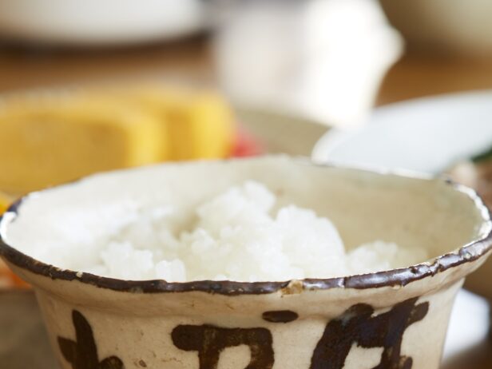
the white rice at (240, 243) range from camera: 0.39 metres.
